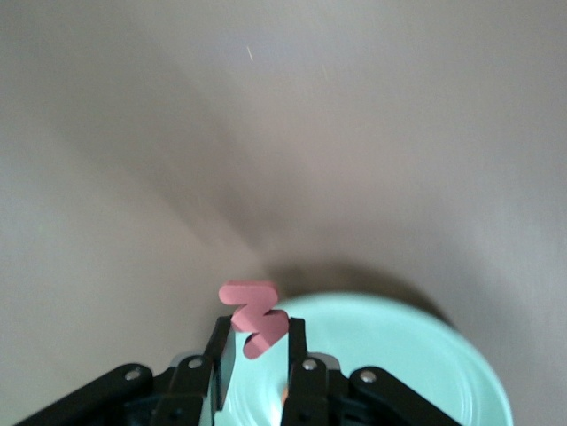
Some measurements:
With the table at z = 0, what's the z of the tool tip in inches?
2.7 inches
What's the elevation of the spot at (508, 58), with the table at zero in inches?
0.0 inches
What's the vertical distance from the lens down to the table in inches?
8.0 inches
